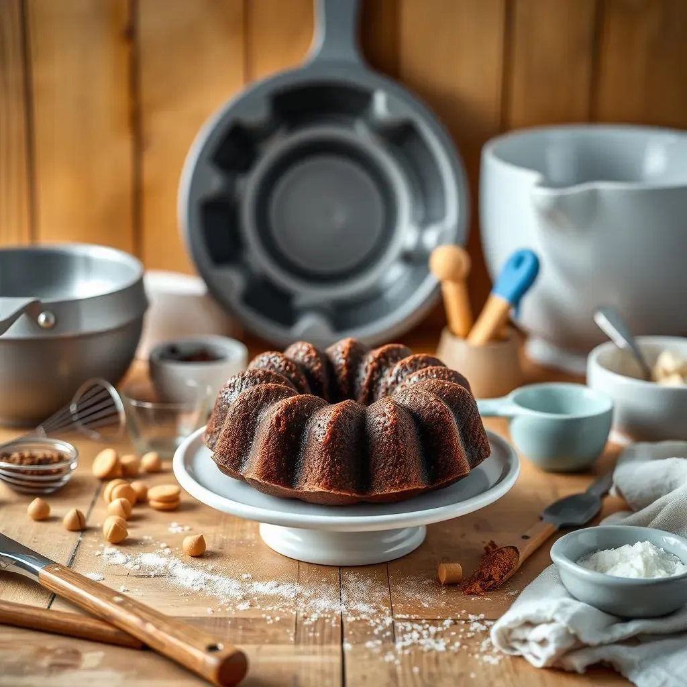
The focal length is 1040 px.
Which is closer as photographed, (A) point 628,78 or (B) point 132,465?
(B) point 132,465

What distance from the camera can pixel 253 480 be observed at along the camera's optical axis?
998 mm

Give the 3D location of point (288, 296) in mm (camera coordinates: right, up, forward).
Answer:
(-88, 76, 1687)

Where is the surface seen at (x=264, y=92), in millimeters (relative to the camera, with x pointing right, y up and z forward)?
(-119, 378, 1575)

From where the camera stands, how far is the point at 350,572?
1.04m

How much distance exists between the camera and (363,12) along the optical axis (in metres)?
1.64

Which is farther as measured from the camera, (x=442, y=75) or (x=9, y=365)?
(x=442, y=75)

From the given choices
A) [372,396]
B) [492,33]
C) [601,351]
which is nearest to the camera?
[372,396]

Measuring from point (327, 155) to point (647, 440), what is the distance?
2.23 ft

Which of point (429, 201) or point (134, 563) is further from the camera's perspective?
point (429, 201)

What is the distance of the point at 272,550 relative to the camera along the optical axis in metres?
1.09

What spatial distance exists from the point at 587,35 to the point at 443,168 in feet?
1.04

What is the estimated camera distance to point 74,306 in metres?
1.33

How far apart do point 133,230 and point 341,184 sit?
354 millimetres

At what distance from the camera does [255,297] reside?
1672mm

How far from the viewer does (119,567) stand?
3.43ft

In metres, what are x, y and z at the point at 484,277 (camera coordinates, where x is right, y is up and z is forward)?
(0.24, 0.11, 1.78)

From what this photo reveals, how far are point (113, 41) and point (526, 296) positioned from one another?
0.76m

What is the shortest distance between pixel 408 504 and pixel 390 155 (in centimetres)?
79

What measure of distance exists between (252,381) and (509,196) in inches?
23.0

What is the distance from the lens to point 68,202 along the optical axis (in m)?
1.71

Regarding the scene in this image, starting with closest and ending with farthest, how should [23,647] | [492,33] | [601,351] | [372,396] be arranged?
[23,647] → [372,396] → [601,351] → [492,33]

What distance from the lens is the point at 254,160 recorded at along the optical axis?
1661 millimetres
